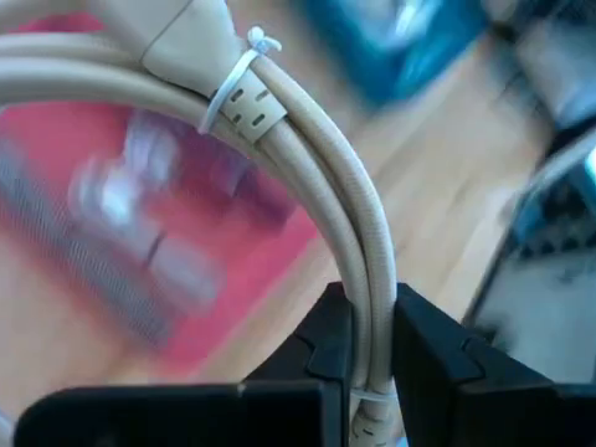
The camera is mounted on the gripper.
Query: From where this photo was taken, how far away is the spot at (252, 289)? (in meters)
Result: ~0.299 meters
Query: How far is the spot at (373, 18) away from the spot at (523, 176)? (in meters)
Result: ~0.272 meters
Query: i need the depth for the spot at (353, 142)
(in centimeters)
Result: ~37.4 centimeters
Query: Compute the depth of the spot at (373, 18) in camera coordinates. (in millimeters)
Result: ~403 millimeters
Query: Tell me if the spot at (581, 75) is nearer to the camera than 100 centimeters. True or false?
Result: True
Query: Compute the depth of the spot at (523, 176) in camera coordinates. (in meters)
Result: ~0.490 meters
